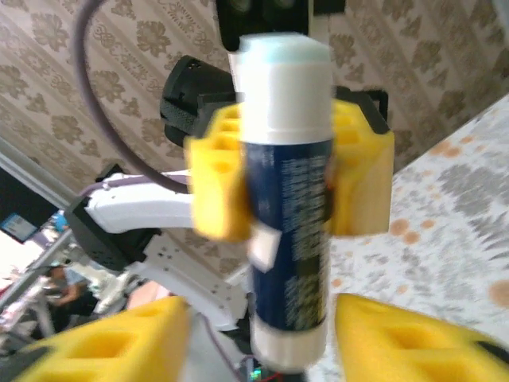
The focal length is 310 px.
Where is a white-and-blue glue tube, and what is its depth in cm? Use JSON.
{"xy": [285, 73], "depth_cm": 6.8}
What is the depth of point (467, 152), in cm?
61.8
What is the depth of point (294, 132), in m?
0.072
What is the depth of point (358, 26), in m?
0.641
